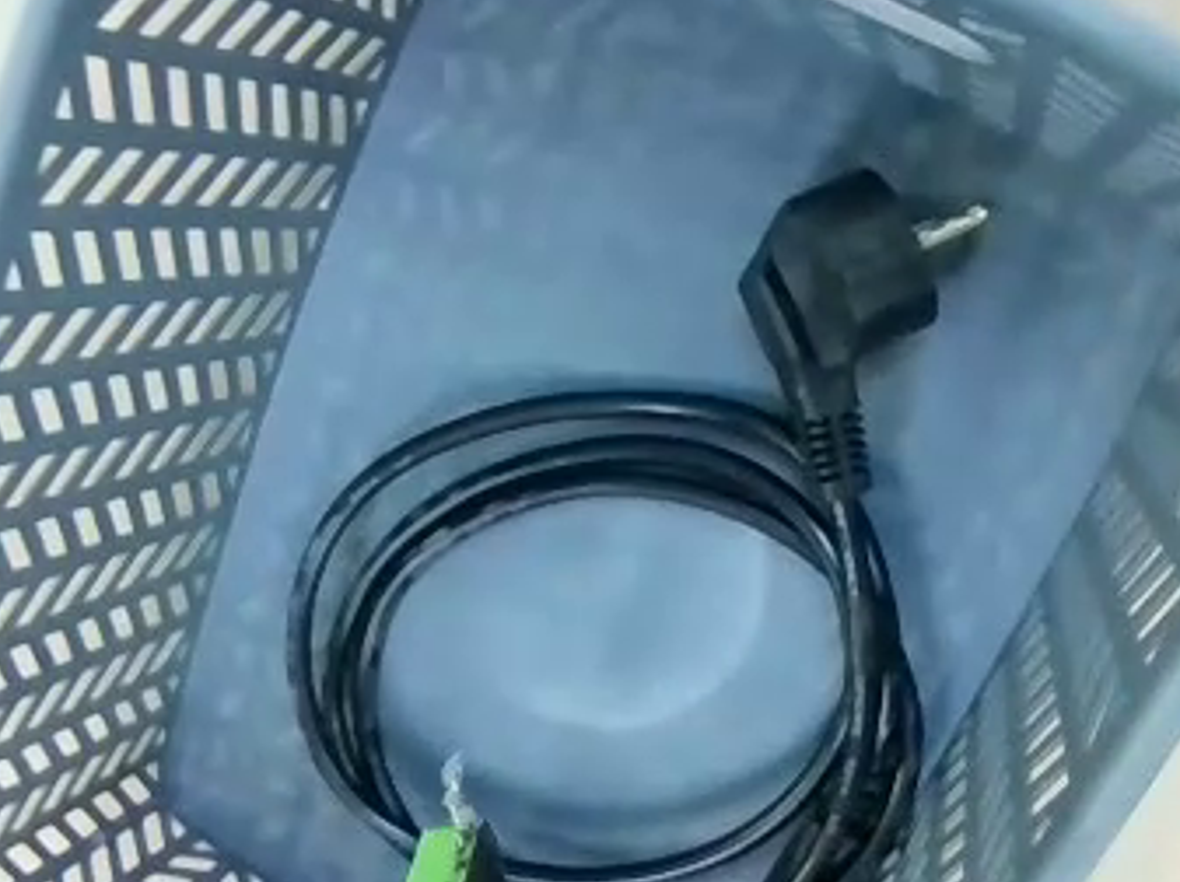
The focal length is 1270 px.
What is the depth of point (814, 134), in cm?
28.3
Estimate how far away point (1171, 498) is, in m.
0.211
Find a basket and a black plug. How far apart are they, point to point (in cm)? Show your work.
Basket: pixel (428, 71), depth ~ 30.2 cm
Black plug: pixel (842, 281), depth ~ 25.2 cm
Gap in the image plane ~ 11.5 cm
Depth gap = 30.2 - 25.2 = 5.0 cm
Straight-line distance = sqrt(gap in the image plane**2 + depth gap**2) = sqrt(11.5**2 + 5.0**2) = 12.5 cm
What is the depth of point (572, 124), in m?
0.296
